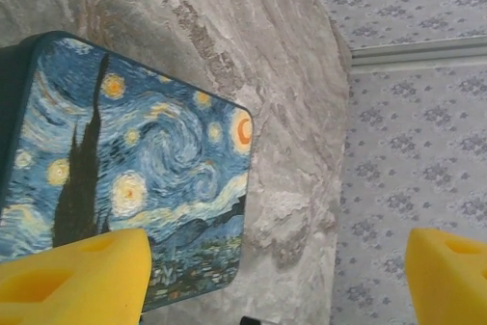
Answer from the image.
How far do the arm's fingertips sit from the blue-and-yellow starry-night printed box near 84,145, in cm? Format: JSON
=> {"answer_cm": 11.8}
